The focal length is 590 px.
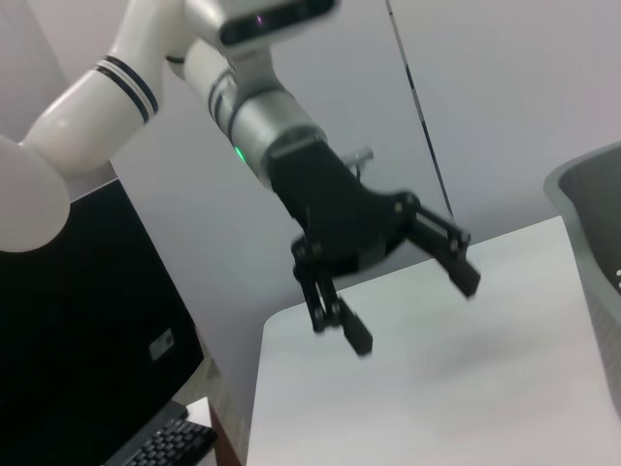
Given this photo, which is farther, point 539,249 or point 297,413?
point 539,249

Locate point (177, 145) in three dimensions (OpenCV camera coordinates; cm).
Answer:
(-17.9, -11.8, 75.7)

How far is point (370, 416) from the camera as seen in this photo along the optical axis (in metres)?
0.552

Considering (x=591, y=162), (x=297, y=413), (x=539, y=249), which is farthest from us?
(x=539, y=249)

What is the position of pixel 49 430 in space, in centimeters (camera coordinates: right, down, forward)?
(-34.6, 25.1, 76.8)

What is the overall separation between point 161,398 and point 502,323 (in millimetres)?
566

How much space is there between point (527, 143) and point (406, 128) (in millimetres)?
160

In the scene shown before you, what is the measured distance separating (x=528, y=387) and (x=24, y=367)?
0.597 metres

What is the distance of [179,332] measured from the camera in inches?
37.92

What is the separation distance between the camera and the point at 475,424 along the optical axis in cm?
49.4

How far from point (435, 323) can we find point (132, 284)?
46.9 centimetres

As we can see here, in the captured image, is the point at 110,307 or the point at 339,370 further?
the point at 110,307

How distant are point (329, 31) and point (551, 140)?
319 millimetres

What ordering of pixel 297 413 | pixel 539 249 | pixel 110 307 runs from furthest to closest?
pixel 110 307, pixel 539 249, pixel 297 413

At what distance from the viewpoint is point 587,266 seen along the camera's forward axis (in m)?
0.349

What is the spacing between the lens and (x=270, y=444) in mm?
569

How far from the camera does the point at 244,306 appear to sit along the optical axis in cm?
84.5

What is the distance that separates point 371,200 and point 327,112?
35.9 centimetres

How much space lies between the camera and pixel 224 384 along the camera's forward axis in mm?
2209

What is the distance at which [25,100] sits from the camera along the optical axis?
7.496 feet

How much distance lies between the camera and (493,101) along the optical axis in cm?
74.4

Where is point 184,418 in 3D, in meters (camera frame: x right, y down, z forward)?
(-0.226, 0.314, 1.019)

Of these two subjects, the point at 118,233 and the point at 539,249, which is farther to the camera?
the point at 118,233
